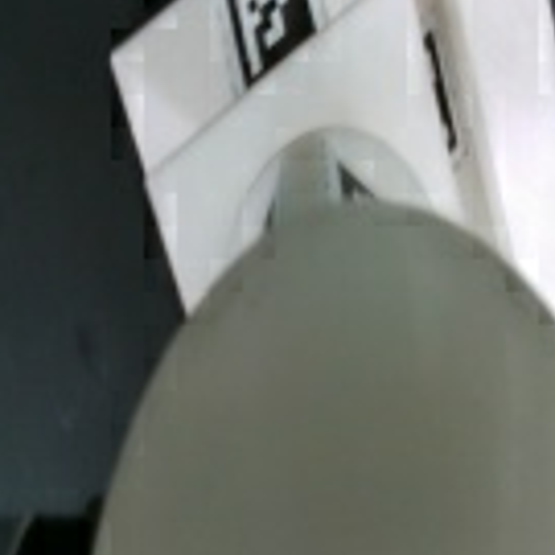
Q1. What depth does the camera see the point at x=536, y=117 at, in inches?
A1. 6.1 in or so.

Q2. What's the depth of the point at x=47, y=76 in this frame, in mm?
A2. Around 187 mm.

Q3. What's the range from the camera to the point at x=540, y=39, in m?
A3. I'd say 0.151 m.

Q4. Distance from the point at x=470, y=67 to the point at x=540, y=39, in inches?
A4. I'd say 0.7 in.

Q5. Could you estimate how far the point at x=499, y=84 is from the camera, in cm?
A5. Looks like 15.3 cm.

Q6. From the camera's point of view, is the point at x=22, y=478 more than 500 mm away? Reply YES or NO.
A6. NO.

